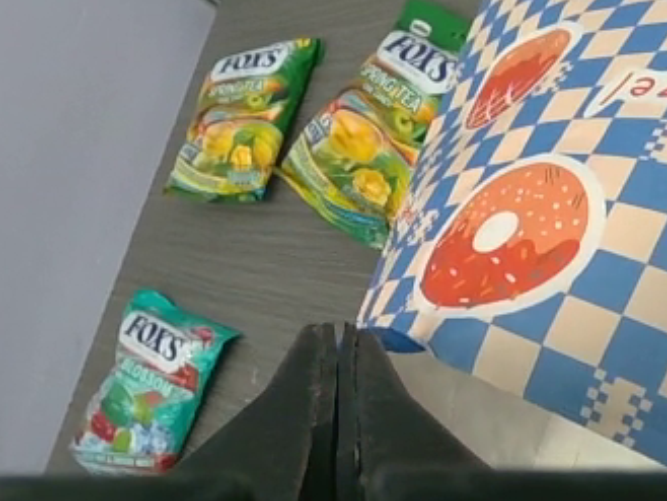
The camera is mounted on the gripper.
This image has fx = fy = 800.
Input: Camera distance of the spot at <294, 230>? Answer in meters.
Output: Its depth is about 0.608 m.
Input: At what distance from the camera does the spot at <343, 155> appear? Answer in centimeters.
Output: It's about 54.4 cm away.
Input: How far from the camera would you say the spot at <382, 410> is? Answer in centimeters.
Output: The spot at <382, 410> sits about 10.1 cm away.
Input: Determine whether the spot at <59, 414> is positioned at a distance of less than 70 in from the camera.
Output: Yep
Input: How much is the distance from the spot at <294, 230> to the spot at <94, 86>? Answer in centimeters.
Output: Straight line: 31.1 cm.
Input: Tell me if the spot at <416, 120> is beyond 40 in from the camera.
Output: Nope
